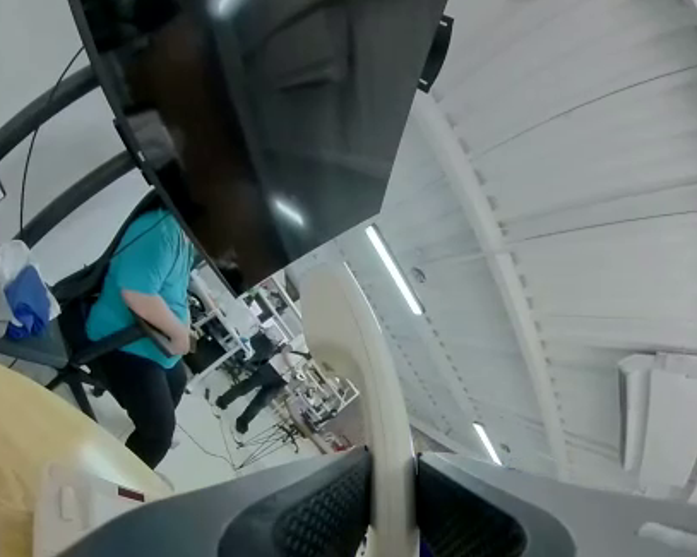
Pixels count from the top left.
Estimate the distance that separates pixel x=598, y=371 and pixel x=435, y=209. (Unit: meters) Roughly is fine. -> Approximately 2.2 m
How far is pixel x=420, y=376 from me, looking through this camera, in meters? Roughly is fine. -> Approximately 4.6 m
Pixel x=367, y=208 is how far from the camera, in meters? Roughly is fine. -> Approximately 1.1 m
